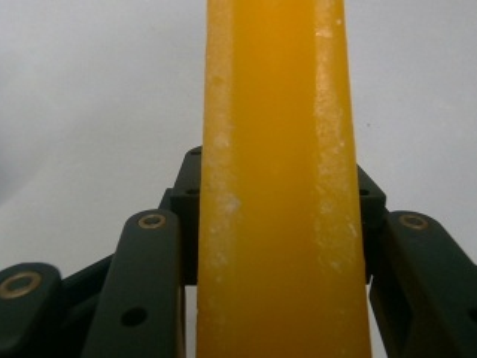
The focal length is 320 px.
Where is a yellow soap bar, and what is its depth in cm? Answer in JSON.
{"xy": [280, 303], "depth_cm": 6.7}
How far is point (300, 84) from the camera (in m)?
0.079
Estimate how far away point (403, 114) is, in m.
0.195
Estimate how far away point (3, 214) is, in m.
0.161
